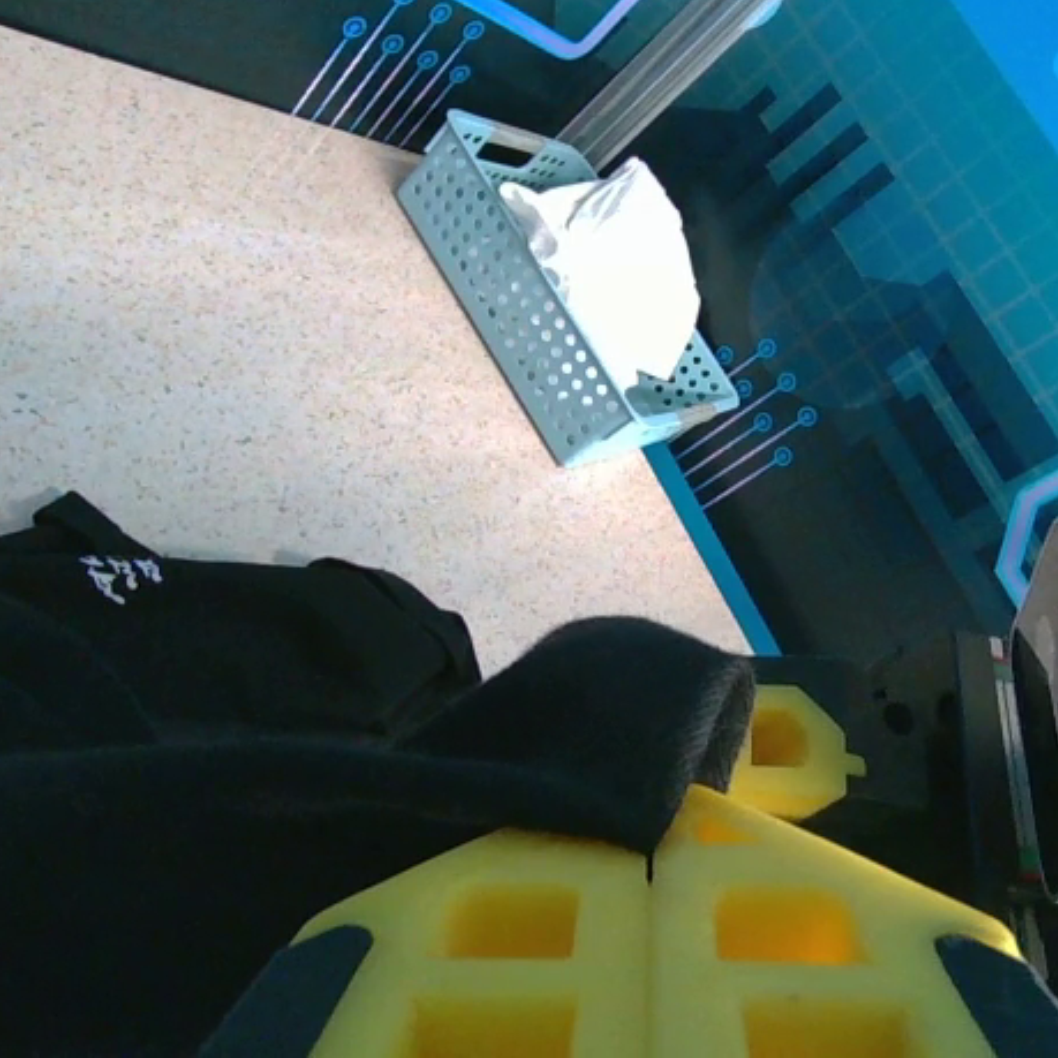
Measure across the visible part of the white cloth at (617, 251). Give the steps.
Physical size: about 17.6 cm
Opposite edges: (576, 185), (681, 356)
Apparent size = sqrt((681 - 576)^2 + (356 - 185)^2) = 201 px
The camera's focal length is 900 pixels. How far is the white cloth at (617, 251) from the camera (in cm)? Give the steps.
Distance = focal length * physical size / apparent size = 900 * 17.6 / 201 = 78.8 cm
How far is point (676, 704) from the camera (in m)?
0.087
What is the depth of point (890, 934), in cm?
6.3
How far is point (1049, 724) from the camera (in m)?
0.137
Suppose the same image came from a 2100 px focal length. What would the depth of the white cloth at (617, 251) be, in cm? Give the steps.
Distance = focal length * physical size / apparent size = 2100 * 17.6 / 201 = 183.9 cm
